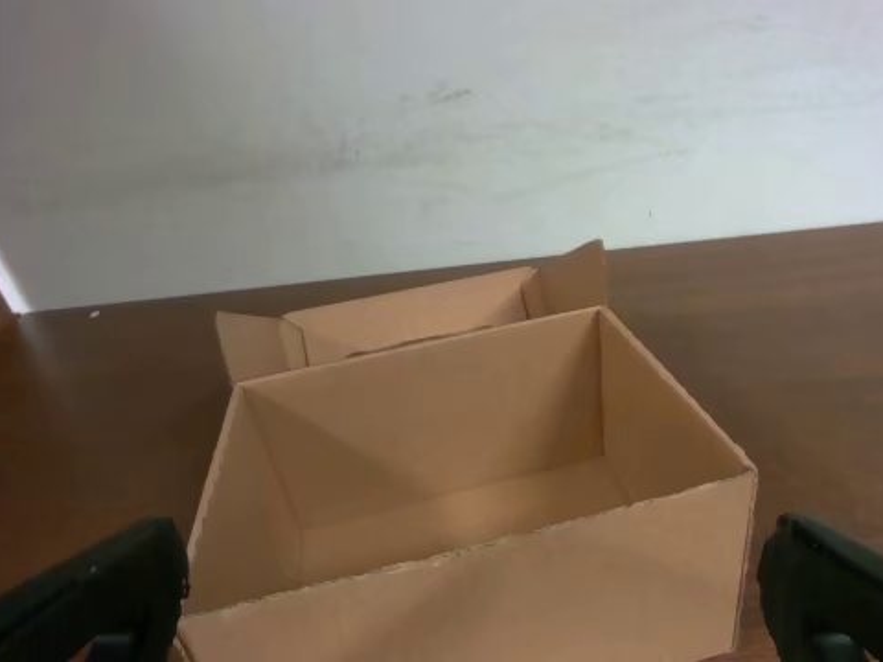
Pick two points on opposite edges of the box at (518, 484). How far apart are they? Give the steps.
Real size ≈ 19.7 cm
Edges: (206, 484), (755, 484)
Size in pixels = 755 - 206 = 549 px
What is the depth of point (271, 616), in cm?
18.3
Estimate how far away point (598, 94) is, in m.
0.55
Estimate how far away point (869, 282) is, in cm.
49.3
